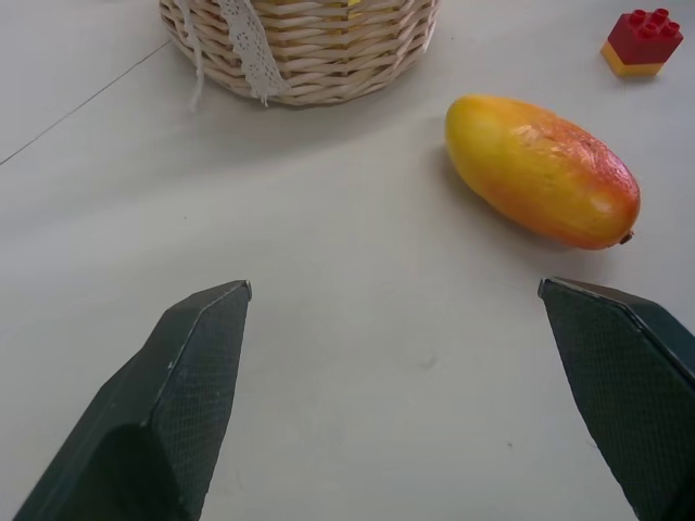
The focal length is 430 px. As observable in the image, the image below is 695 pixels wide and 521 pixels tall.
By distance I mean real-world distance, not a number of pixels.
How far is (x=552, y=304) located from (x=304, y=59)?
21.4cm

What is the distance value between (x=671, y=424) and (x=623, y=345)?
1.4 cm

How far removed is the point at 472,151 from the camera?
221 mm

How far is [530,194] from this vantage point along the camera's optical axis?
201 millimetres

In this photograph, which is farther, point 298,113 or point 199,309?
point 298,113

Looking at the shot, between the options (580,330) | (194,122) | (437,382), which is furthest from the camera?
(194,122)

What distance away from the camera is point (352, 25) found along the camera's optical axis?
0.239 m

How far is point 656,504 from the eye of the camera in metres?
0.064

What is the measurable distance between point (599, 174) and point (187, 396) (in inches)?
7.79

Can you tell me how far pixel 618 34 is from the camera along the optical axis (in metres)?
0.307

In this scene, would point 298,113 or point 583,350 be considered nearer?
point 583,350

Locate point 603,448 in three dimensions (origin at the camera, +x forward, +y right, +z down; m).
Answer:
(0.076, 0.046, 0.034)

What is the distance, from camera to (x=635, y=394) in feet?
0.224

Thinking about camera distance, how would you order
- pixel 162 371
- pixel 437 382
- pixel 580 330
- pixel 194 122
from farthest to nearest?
pixel 194 122 > pixel 437 382 > pixel 580 330 > pixel 162 371

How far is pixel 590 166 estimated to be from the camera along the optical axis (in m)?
0.194

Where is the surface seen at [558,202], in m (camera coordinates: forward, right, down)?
(0.195, 0.097, -0.027)

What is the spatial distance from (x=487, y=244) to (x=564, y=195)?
0.048 metres

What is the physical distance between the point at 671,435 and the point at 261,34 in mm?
252

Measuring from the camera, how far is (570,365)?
0.288 ft

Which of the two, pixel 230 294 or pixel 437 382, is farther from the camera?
pixel 437 382

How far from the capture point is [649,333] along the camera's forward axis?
67 mm

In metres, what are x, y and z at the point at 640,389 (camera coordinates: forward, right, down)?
(0.067, 0.046, 0.020)
